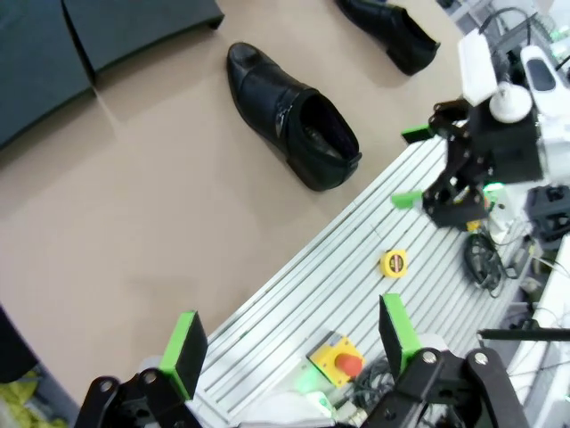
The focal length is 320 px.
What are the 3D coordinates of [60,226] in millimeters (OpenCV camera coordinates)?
(-303, 9, 360)

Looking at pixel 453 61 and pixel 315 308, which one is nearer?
pixel 315 308

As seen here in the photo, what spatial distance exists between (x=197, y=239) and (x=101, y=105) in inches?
9.67

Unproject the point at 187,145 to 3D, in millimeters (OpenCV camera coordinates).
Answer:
(-140, -104, 436)

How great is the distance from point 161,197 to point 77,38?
0.265 metres

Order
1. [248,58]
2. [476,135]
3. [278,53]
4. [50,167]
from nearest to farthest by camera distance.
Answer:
[476,135] < [50,167] < [248,58] < [278,53]

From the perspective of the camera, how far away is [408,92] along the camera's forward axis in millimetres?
597

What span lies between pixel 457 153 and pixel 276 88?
252mm

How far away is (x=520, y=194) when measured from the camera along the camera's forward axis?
0.714 metres

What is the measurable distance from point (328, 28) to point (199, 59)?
0.268m

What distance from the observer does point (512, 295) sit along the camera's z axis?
2.608ft

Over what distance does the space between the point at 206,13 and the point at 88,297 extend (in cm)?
43.4

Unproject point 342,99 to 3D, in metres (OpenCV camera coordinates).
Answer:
(0.098, -0.209, 0.536)

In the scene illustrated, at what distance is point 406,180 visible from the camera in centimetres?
72.7

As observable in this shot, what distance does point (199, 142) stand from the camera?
0.443 meters

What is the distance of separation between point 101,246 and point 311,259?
14.99 inches

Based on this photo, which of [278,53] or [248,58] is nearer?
[248,58]

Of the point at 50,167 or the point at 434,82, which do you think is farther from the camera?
the point at 434,82

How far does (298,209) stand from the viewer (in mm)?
475

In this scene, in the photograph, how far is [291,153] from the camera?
43.7 cm

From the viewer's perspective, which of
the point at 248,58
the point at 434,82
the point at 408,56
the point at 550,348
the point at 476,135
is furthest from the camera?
the point at 550,348

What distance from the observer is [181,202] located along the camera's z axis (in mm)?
421

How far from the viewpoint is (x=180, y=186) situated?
16.72 inches
